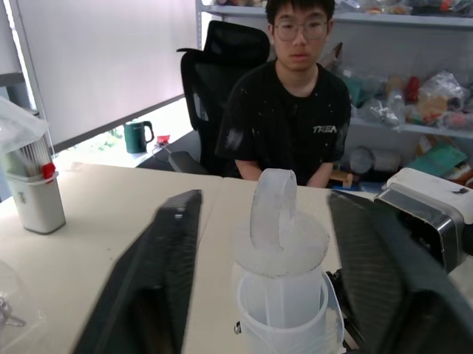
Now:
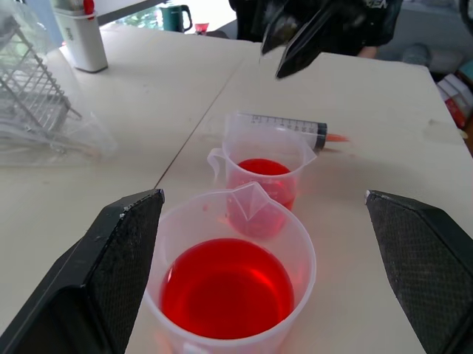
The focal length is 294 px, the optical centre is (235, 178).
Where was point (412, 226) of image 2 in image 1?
on the gripper
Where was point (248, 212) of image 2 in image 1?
out of view
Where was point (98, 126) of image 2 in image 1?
[47, 327]
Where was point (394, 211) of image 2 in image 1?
on the gripper
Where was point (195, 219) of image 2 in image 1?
out of view
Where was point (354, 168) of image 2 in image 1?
out of view
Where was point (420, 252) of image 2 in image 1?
on the gripper
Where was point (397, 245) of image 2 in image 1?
on the gripper
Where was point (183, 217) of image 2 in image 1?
out of view
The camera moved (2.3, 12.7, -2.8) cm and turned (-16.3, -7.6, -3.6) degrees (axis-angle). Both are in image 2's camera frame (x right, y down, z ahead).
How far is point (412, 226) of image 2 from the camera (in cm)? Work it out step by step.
Same point in image 1: it moves with the camera, so can't triangulate
Estimated depth ≈ 7.4 cm
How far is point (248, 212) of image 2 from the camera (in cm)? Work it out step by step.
Same point in image 1: out of view, so can't triangulate
Estimated depth ≈ 20.4 cm
